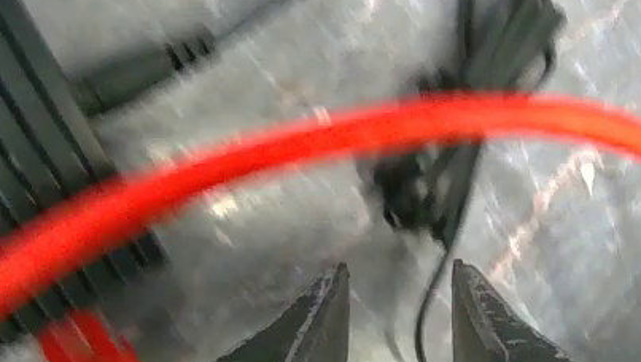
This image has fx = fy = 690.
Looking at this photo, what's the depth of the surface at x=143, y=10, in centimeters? 13.4 centimeters or so.
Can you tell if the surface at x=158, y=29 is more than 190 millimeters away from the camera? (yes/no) No.
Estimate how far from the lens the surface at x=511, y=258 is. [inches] I'd estimate 6.8 inches.
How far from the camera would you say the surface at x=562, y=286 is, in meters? Around 0.180 meters.
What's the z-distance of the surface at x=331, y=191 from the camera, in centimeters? It's 15.1 centimeters away.
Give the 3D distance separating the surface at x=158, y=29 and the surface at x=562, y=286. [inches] Close to 4.7 inches.
